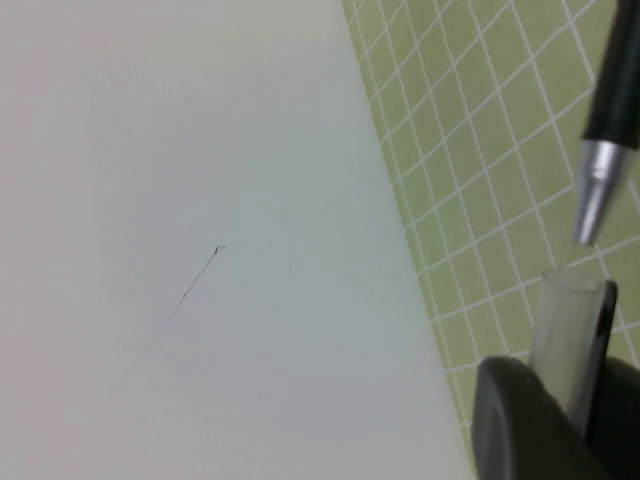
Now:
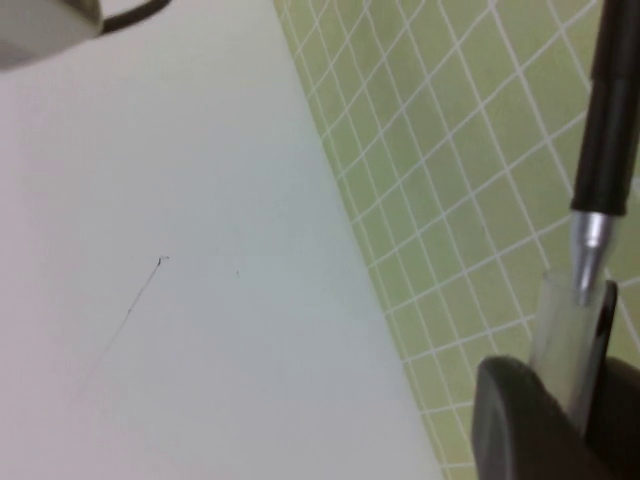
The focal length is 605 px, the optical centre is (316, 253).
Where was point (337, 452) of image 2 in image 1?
[374, 454]
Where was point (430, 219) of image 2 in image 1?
[488, 229]
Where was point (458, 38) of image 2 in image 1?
[533, 51]
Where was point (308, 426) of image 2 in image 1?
[347, 426]
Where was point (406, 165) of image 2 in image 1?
[467, 174]
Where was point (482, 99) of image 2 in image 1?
[554, 111]
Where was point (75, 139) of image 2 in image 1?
[144, 127]
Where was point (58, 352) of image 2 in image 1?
[114, 331]
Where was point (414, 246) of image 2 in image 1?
[469, 255]
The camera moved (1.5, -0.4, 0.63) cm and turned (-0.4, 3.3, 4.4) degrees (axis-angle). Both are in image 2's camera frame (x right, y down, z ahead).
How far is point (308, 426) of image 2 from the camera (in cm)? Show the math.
Same point in image 1: (347, 426)
Lens distortion: small
Without the rotation = (347, 426) rotated by (0.4, -3.3, -4.4) degrees = (325, 420)
Parallax in x = 325 - 308 = 17 px
Pixels from centre = 325 - 316 = 9 px
Depth = (focal length * move right - pixels from centre * move ahead) / parallax = (605 * 1.5 - 9 * 0.63) / 17 = (907.5 - 5.67) / 17 = 901.83 / 17 = 53.0 cm
